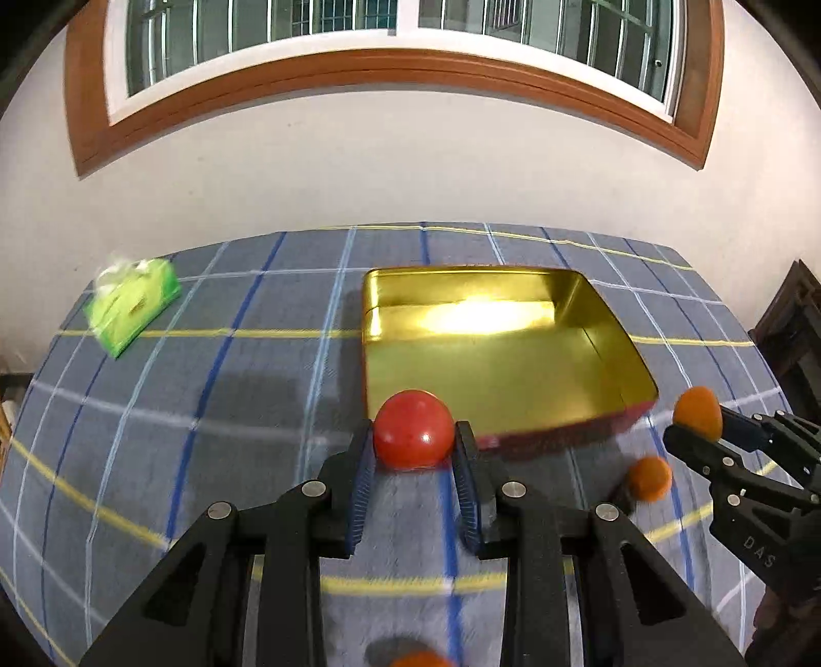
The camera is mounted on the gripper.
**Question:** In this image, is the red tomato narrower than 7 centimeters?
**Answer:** Yep.

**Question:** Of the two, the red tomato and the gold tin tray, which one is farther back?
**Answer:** The gold tin tray.

